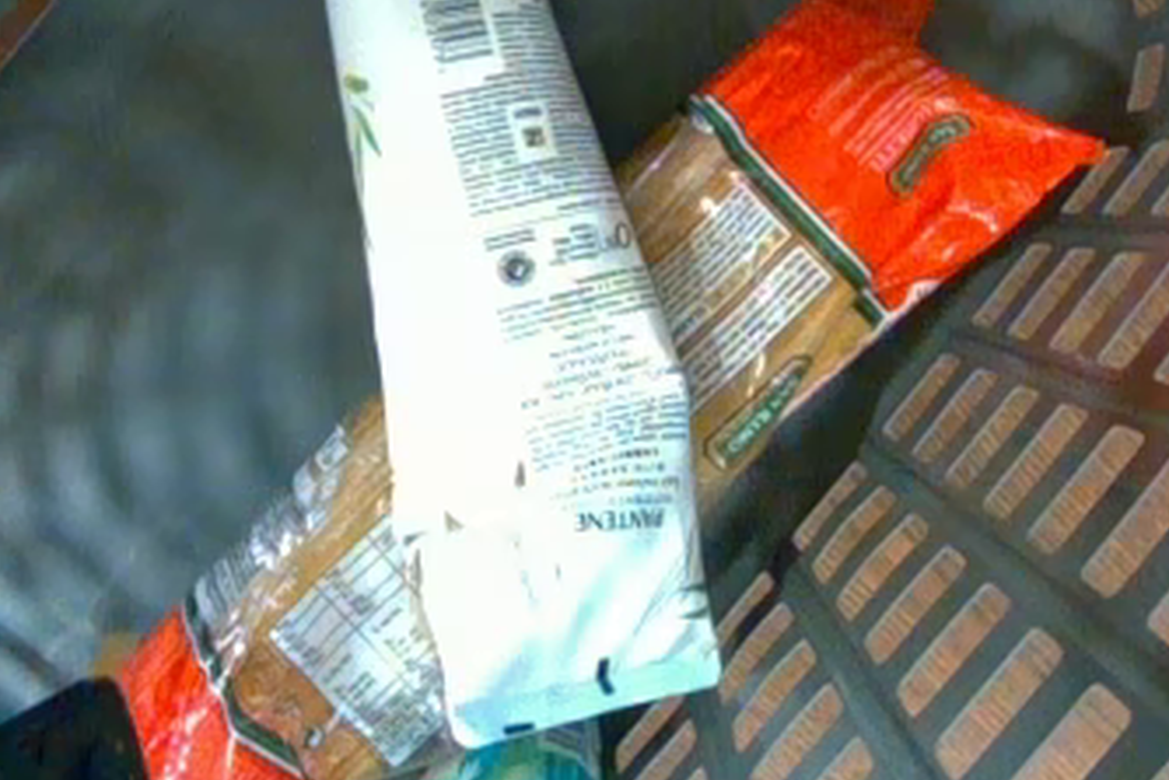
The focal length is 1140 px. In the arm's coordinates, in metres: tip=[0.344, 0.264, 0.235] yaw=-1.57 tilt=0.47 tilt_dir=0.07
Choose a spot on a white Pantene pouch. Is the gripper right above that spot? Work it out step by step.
White Pantene pouch: pixel (537, 396)
Where the gripper would land: (713, 488)
Offset right in the picture ≈ -0.038 m
Offset up in the picture ≈ 0.022 m
Picture right, in the arm's axes = (cos(yaw), sin(yaw)) = (cos(-1.57), sin(-1.57)) = (0.001, -1.000)
Picture up, in the arm's axes = (-sin(yaw), cos(yaw)) = (1.000, 0.001)
Move = offset right × picture right + offset up × picture up = -0.038 × (0.001, -1.000) + 0.022 × (1.000, 0.001) = (0.022, 0.038) m
New position = tip + move = (0.344, 0.264) + (0.022, 0.038) = (0.366, 0.302) m
Length of the move = √(0.022² + 0.038²) = 0.044 m
Lined up (within 0.02 m)? 0.044 ≥ 0.02, so no
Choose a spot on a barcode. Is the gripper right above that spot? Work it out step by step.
Barcode: pixel (460, 36)
Where the gripper would land: (713, 488)
Offset right in the picture ≈ -0.058 m
Offset up in the picture ≈ 0.102 m
Picture right, in the arm's axes = (cos(yaw), sin(yaw)) = (cos(-1.57), sin(-1.57)) = (0.001, -1.000)
Picture up, in the arm's axes = (-sin(yaw), cos(yaw)) = (1.000, 0.001)
Move = offset right × picture right + offset up × picture up = -0.058 × (0.001, -1.000) + 0.102 × (1.000, 0.001) = (0.102, 0.058) m
New position = tip + move = (0.344, 0.264) + (0.102, 0.058) = (0.446, 0.322) m
Length of the move = √(0.102² + 0.058²) = 0.117 m
Lined up (within 0.02 m)? 0.117 ≥ 0.02, so no
